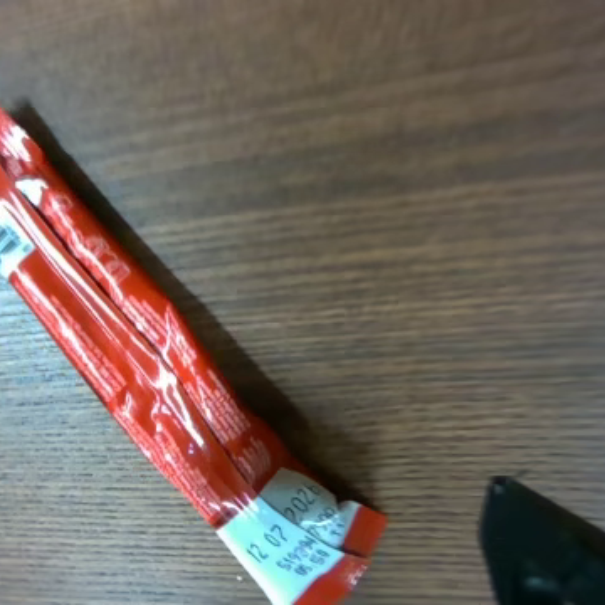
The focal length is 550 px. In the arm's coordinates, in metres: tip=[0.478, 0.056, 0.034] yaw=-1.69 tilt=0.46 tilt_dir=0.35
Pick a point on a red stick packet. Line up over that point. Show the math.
Red stick packet: pixel (298, 536)
Where the gripper would land: (263, 448)
Gap right in the image ≈ 0.008 m
Gap up in the image ≈ -0.018 m
Image right, in the arm's axes = (cos(yaw), sin(yaw)) = (cos(-1.69), sin(-1.69)) = (-0.119, -0.993)
Image up, in the arm's axes = (-sin(yaw), cos(yaw)) = (0.993, -0.119)
Move = gap right × image right + gap up × image up = 0.008 × (-0.119, -0.993) + (-0.018) × (0.993, -0.119) = (-0.019, -0.006) m
Target = tip + move = (0.478, 0.056) + (-0.019, -0.006) = (0.459, 0.050) m
Length of the move = √((-0.019)² + (-0.006)²) = 0.01992 m
Lined up to begin with (within 0.02 m)? 0.01992 < 0.02, so yes
